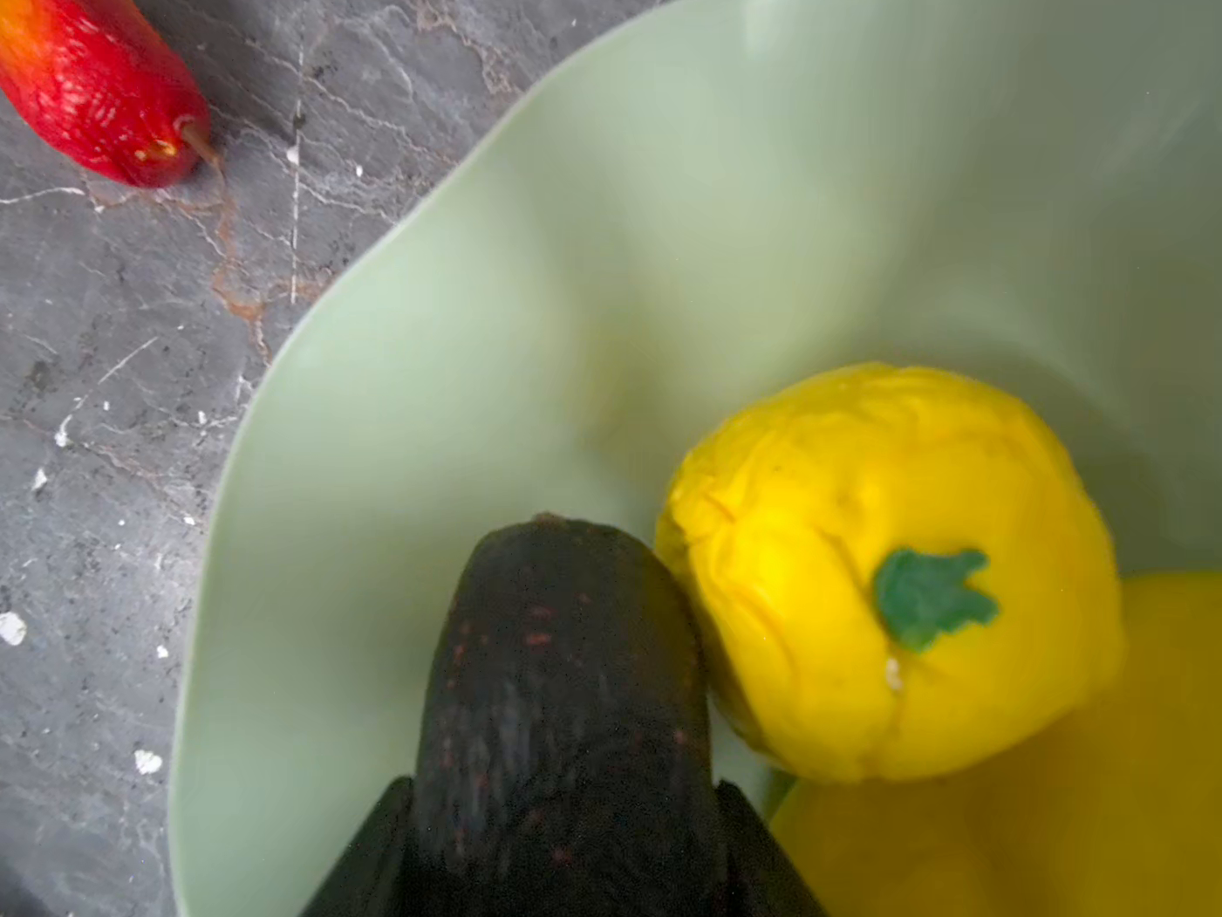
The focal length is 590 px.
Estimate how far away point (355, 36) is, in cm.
15.0
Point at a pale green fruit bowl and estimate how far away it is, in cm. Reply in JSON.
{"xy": [668, 221], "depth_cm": 9.0}
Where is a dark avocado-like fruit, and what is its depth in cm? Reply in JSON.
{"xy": [559, 674], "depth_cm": 7.2}
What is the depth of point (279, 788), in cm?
9.5
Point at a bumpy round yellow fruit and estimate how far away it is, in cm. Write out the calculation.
Position in the image: (895, 574)
Endpoints: (712, 654), (1080, 483)
Apparent size = √((1080 − 712)² + (654 − 483)²) = 406 px
Physical size ≈ 5.6 cm
Depth = focal length × physical size / apparent size = 590 × 5.6 / 406 = 8.1 cm
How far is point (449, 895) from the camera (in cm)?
6.6
